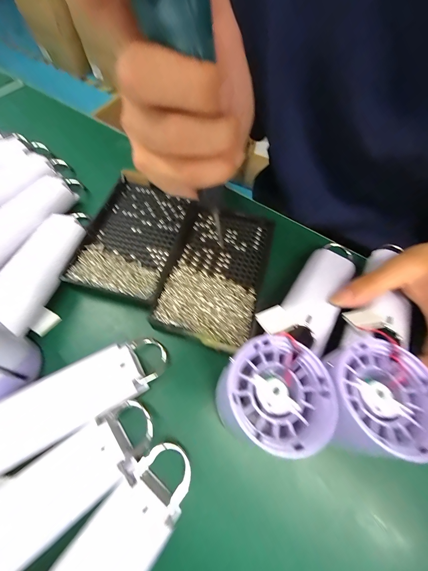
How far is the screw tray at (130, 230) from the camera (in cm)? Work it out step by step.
Opposite edges: (146, 181), (88, 289)
Physical size ≈ 12.5 cm
Size in pixels = √((146 − 88)² + (289 − 181)²) = 123 px
Focal length ≈ 220 px
Depth = focal length × physical size ÷ size in pixels = 220 × 12.5 ÷ 123 = 22.4 cm
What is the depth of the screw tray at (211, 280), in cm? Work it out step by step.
Opposite edges: (251, 216), (202, 343)
Physical size ≈ 13.2 cm
Size in pixels = √((251 − 202)² + (343 − 216)²) = 136 px
Depth = focal length × physical size ÷ size in pixels = 220 × 13.2 ÷ 136 = 21.4 cm
